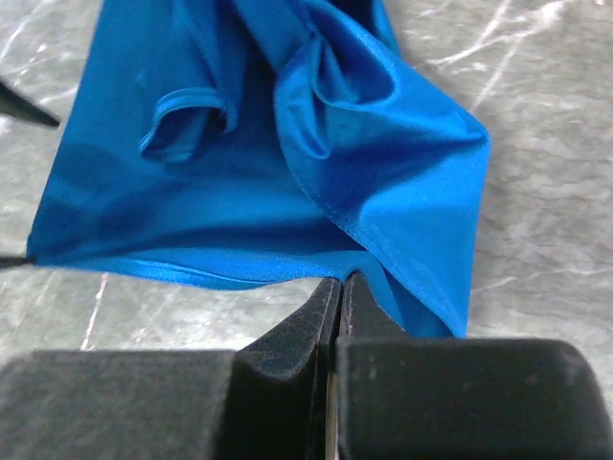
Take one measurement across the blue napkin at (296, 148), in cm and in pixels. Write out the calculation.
Actual span ≈ 27.5 cm
Opposite edges: (74, 107), (483, 184)
Apparent span = √((483 - 74)² + (184 - 107)²) = 416 px
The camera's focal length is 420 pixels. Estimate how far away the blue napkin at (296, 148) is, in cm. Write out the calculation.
Distance from the camera = focal length · actual span / apparent span = 420 · 27.5 / 416 = 27.8 cm
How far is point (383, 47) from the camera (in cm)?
24.8
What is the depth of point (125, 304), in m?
0.277
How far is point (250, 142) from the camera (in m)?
0.271
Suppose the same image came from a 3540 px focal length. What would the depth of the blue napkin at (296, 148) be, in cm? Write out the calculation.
Distance from the camera = focal length · actual span / apparent span = 3540 · 27.5 / 416 = 234.0 cm
